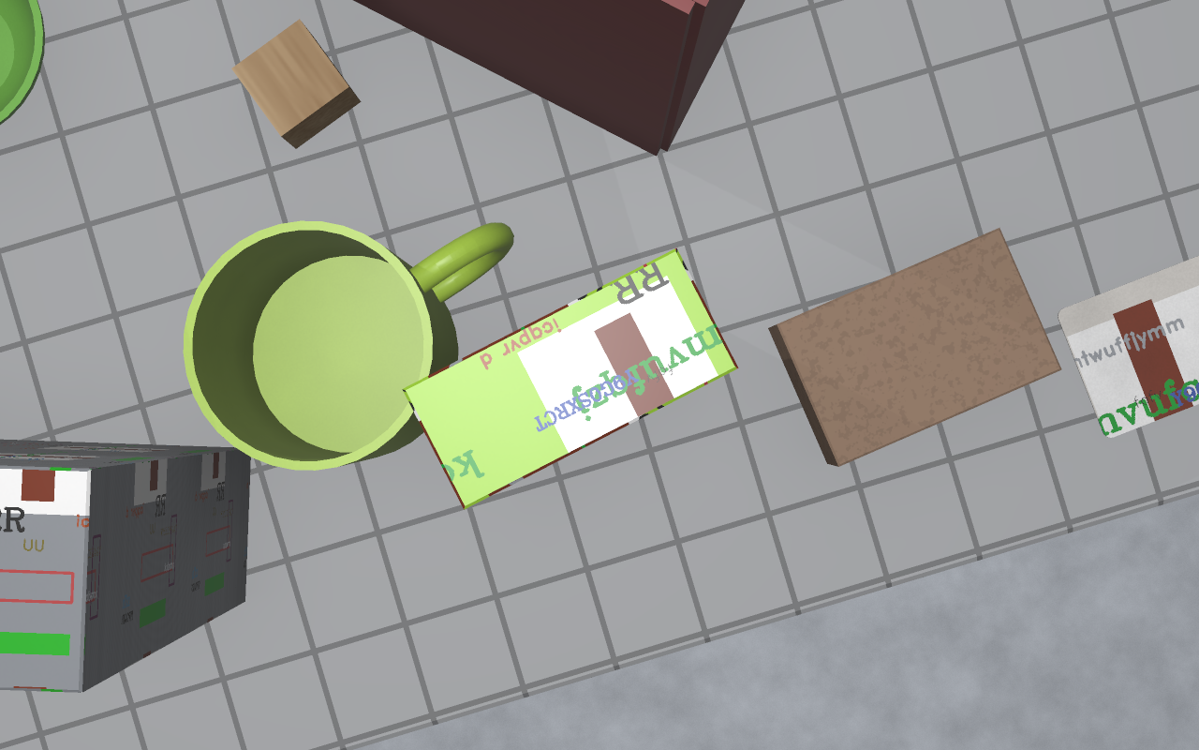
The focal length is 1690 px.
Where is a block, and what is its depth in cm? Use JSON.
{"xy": [296, 84], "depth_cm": 63.4}
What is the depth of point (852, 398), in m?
0.629
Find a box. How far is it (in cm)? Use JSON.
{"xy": [914, 349], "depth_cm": 63.0}
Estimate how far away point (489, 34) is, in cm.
58.8
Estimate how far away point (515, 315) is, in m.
0.664
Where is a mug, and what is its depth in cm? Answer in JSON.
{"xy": [325, 339], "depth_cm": 66.0}
